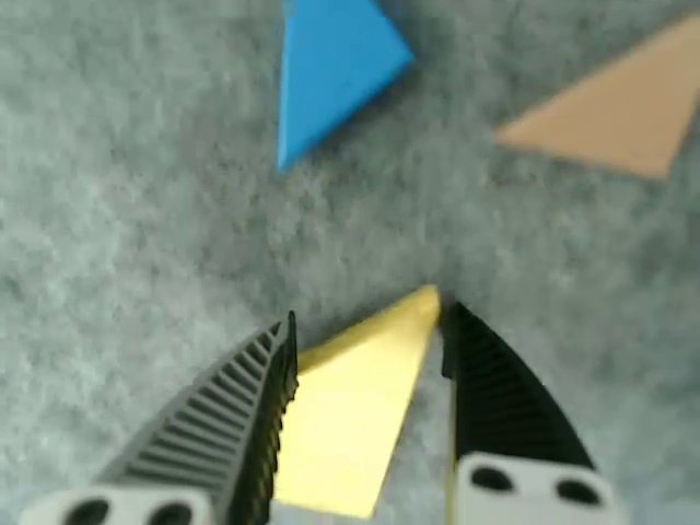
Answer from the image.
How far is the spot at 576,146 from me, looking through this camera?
11 centimetres

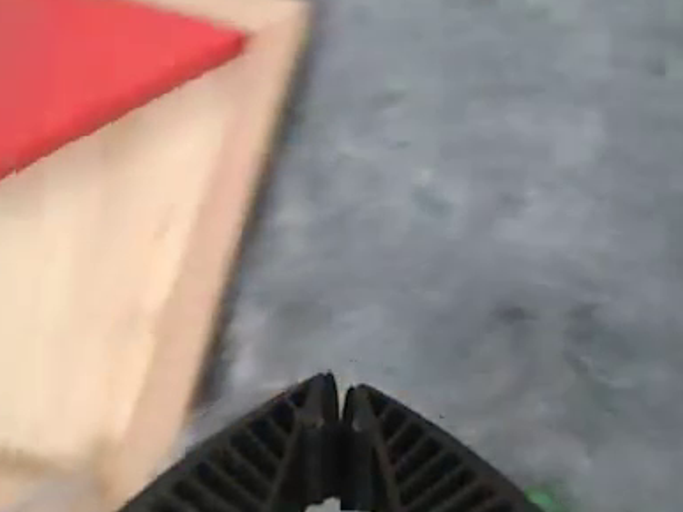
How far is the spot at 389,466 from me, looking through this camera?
10 centimetres

